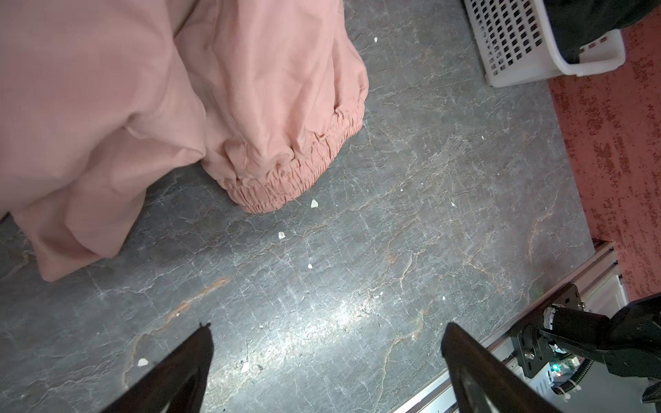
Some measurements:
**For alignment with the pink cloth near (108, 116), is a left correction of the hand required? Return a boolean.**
True

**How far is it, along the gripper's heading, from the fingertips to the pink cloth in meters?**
~0.025m

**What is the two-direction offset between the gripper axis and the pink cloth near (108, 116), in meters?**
Left by 0.076m; up by 0.077m

